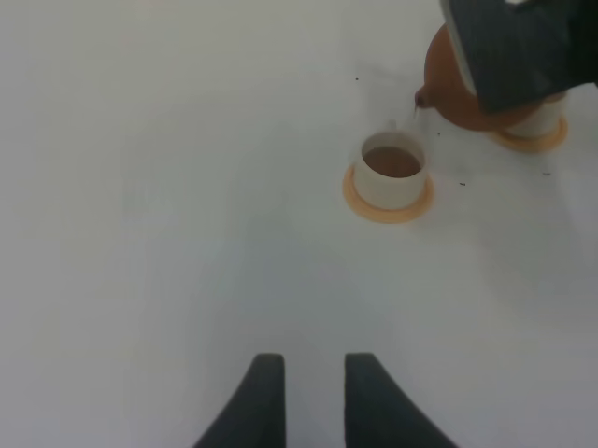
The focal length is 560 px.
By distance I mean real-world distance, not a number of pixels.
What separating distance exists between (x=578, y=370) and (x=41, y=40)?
497 mm

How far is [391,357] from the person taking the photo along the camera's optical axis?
0.33 m

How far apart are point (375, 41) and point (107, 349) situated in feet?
1.10

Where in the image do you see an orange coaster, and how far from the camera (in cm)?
(387, 208), 39.1 cm

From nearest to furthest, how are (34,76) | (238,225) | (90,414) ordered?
(90,414) → (238,225) → (34,76)

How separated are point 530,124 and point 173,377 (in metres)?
0.30

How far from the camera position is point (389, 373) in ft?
1.07

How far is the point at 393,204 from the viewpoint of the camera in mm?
387

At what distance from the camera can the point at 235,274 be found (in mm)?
367

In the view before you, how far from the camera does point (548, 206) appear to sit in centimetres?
39.7

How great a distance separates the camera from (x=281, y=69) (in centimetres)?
48.0

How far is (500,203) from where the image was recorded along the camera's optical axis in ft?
1.31

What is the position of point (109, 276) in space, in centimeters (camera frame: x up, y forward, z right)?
(-3.2, 36.8, -12.5)

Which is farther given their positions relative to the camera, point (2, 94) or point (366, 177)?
point (2, 94)

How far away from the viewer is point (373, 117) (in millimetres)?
447

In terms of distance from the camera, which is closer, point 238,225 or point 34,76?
point 238,225

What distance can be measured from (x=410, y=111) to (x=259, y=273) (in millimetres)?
186

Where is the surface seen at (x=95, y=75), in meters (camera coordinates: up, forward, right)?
(0.128, 0.480, -0.175)

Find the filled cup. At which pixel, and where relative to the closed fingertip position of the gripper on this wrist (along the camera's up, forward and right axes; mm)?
(392, 162), offset (75, 268, 58)
